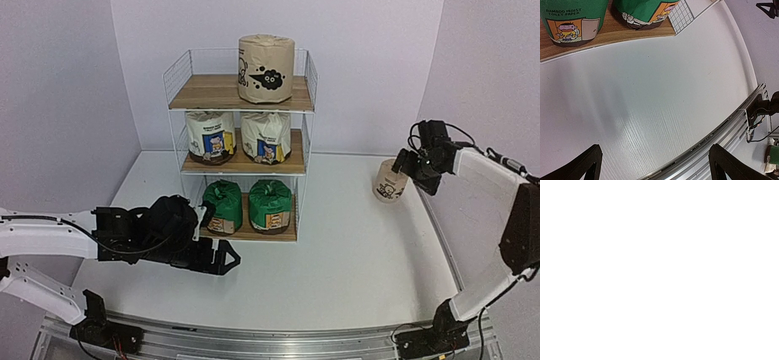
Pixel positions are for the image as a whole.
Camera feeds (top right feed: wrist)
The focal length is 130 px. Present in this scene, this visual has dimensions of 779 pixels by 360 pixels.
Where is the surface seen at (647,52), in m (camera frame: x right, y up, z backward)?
(-0.017, 0.071, -0.253)

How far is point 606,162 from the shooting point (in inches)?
7.33

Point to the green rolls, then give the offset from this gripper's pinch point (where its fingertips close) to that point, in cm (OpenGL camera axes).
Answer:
[572,19], offset (-10.0, 13.4, -2.0)

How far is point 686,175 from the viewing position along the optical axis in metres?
0.239

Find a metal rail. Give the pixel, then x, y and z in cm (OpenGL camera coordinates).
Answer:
(719,131), at (17.7, -12.1, -31.1)

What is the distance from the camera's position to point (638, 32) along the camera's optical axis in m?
0.238

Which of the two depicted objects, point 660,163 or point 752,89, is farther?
point 752,89

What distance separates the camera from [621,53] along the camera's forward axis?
0.748 feet

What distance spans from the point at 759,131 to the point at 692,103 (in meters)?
0.479

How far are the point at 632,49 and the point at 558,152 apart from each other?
0.774 feet

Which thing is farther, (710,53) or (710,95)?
(710,53)

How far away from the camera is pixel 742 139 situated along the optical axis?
0.357 metres

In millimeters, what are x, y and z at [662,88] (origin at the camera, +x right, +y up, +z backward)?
(13, -1, -256)

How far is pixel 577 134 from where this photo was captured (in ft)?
0.572

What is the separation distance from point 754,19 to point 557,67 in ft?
2.549

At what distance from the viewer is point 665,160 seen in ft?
0.771

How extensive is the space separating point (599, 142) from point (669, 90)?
6.68 inches

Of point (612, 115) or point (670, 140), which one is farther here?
point (670, 140)

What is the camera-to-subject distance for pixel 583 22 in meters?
0.131
